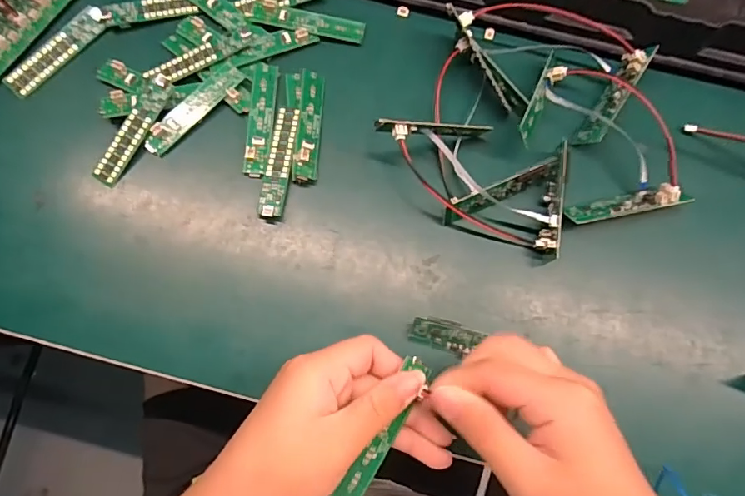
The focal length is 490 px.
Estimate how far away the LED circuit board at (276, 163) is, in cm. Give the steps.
Endpoints: (290, 107), (268, 219)
Actual size ≈ 8.0 cm
Apparent size = √((290 - 268)² + (219 - 107)²) = 114 px
Depth = focal length × actual size / apparent size = 490 × 8.0 / 114 = 34.4 cm
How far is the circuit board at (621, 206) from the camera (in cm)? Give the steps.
Endpoints: (564, 216), (682, 191)
Actual size ≈ 8.1 cm
Apparent size = √((682 - 564)² + (216 - 191)²) = 121 px
Depth = focal length × actual size / apparent size = 490 × 8.1 / 121 = 32.8 cm
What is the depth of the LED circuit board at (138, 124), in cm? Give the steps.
Endpoints: (165, 77), (102, 182)
Actual size ≈ 8.6 cm
Apparent size = √((165 - 102)² + (182 - 77)²) = 122 px
Depth = focal length × actual size / apparent size = 490 × 8.6 / 122 = 34.5 cm
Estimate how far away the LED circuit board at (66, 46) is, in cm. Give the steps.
Endpoints: (11, 89), (109, 9)
Actual size ≈ 9.2 cm
Apparent size = √((109 - 11)² + (89 - 9)²) = 127 px
Depth = focal length × actual size / apparent size = 490 × 9.2 / 127 = 35.5 cm
